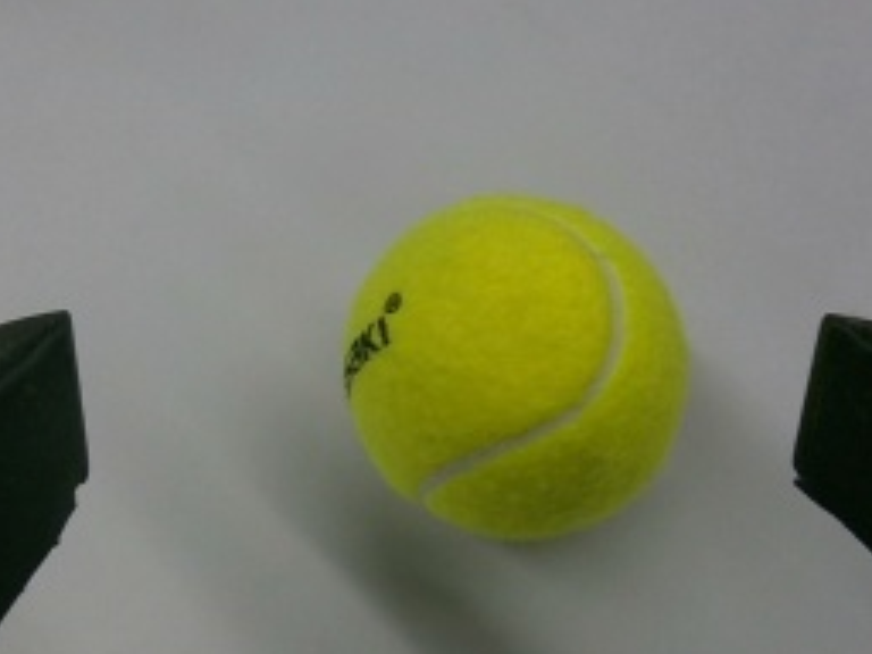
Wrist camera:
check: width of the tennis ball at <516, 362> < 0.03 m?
nope

